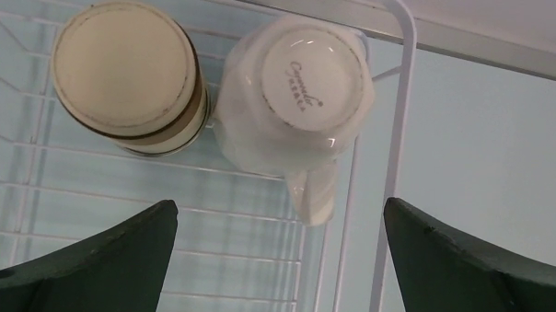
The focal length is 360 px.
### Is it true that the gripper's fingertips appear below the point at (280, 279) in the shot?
No.

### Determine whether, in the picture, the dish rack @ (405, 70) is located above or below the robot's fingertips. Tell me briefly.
The dish rack @ (405, 70) appears above the robot's fingertips in the picture.

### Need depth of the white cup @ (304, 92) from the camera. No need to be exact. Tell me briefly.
About 0.15 m from the camera.

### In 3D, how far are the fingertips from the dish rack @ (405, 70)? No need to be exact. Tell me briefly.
My estimate: 0.20 m.

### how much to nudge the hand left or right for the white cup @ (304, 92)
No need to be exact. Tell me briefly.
Estimate: 0.01 m right.

